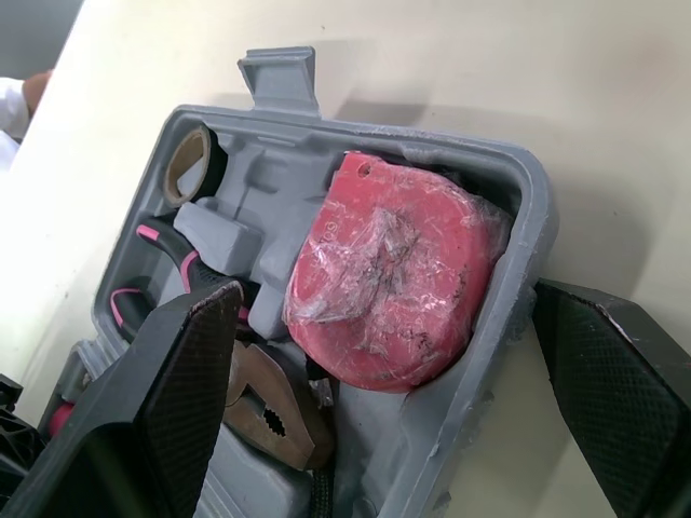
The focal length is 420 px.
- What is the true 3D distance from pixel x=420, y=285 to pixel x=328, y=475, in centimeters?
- approx. 6 centimeters
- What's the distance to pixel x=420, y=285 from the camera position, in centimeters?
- approx. 9 centimeters
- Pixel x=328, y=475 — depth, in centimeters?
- approx. 11 centimeters
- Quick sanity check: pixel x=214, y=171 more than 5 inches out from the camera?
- yes
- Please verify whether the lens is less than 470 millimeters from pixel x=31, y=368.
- yes
